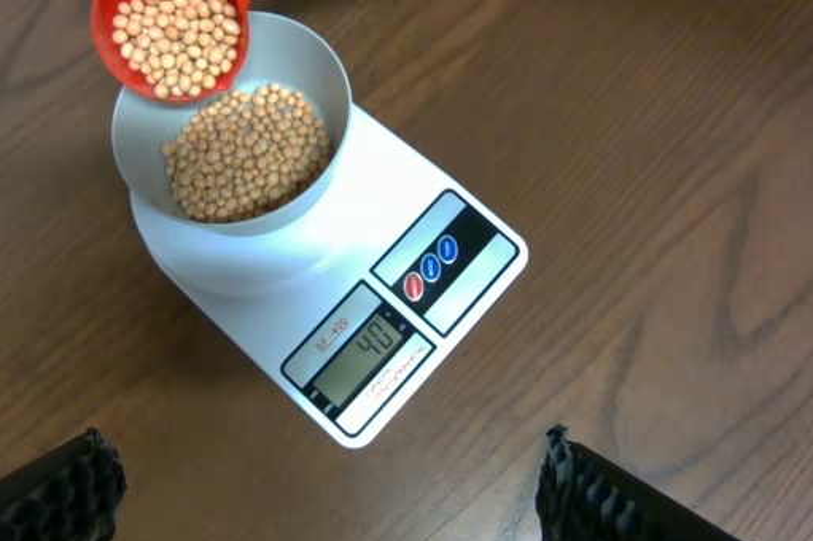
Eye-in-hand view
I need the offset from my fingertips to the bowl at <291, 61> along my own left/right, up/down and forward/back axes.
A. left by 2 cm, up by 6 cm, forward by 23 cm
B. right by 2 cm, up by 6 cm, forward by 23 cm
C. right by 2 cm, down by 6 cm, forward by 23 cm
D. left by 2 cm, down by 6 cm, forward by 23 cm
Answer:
A
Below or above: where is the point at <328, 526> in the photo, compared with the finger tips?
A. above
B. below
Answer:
B
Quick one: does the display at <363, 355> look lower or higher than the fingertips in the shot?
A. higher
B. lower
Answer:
A
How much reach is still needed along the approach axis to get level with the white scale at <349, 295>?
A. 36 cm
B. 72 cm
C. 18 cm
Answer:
C
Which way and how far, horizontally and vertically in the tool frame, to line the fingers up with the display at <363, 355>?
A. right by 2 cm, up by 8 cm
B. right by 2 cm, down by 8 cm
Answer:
B
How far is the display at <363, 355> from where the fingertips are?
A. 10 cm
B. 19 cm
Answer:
B
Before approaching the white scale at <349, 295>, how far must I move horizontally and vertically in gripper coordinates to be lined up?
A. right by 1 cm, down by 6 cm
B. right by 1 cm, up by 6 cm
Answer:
A
